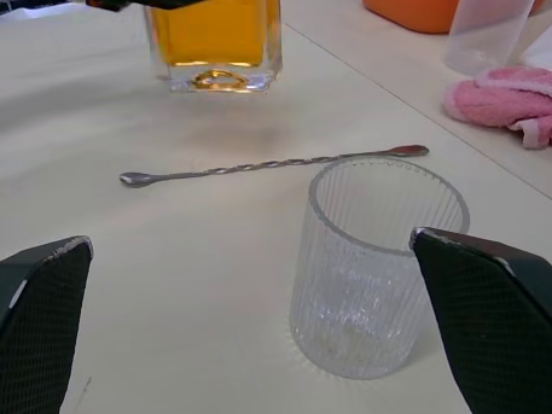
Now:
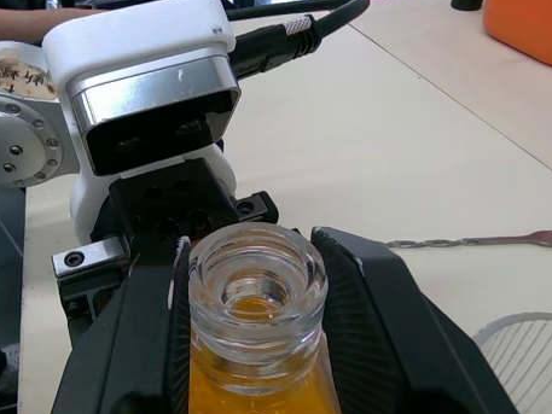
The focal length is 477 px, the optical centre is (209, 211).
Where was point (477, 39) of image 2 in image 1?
[358, 11]
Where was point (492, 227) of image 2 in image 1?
[362, 146]
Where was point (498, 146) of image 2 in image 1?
[370, 90]
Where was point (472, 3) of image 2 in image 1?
out of view
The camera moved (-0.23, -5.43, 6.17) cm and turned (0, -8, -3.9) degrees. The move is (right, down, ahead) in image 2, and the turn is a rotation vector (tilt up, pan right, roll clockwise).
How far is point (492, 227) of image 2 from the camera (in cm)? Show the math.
In image 1: (362, 146)
Lens distortion: small
With the camera's turn undone = (362, 146) rotated by (0, 8, 3.9) degrees = (444, 156)
Parallax in y = 156 - 227 = -71 px
Pixels from centre = 156 - 211 = -55 px
Depth = (focal length · move down - pixels from centre · move ahead) / parallax = (477 · (-5.43) - (-55) · 6.17) / (-71) = (-2590.11 - (-339.35)) / (-71) = -2250.76 / (-71) = 31.7 cm
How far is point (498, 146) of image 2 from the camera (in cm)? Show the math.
In image 1: (370, 90)
Lens distortion: small
With the camera's turn undone = (370, 90) rotated by (0, 8, 3.9) degrees = (457, 97)
Parallax in y = 97 - 146 = -49 px
Pixels from centre = 97 - 211 = -114 px
Depth = (focal length · move down - pixels from centre · move ahead) / parallax = (477 · (-5.43) - (-114) · 6.17) / (-49) = (-2590.11 - (-703.38)) / (-49) = -1886.73 / (-49) = 38.5 cm
